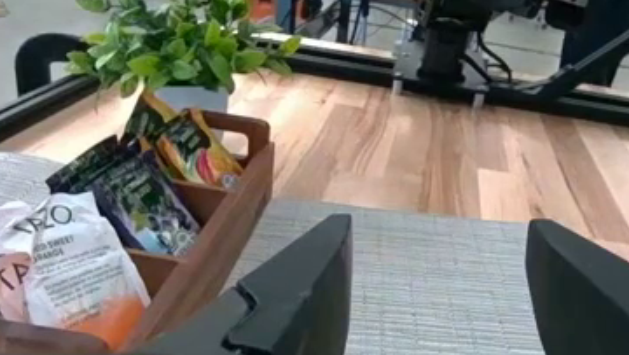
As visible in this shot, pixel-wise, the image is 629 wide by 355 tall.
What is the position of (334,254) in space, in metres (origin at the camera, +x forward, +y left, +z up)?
(0.088, -0.003, -0.012)

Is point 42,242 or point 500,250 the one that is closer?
point 42,242

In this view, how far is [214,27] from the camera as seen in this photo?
445mm

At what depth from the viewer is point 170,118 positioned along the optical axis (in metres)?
0.397

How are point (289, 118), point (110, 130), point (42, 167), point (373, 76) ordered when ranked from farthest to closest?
point (373, 76), point (289, 118), point (110, 130), point (42, 167)

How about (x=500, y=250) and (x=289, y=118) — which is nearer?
(x=500, y=250)

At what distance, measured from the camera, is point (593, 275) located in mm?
76

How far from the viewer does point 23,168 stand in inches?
18.82

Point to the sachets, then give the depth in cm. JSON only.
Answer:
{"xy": [82, 240], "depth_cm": 28.1}

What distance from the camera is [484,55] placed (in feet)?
2.601

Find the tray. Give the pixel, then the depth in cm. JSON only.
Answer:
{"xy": [215, 240], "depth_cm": 33.9}

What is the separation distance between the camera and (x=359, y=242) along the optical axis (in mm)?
415

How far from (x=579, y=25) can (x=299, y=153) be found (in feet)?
1.028

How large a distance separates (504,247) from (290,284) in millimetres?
373

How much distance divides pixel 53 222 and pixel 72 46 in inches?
17.42

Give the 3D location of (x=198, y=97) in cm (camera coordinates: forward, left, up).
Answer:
(45.5, 8.8, 6.3)

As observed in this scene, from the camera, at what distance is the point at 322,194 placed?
18.79 inches

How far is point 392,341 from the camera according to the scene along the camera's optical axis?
327 millimetres

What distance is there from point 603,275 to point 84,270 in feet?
0.798
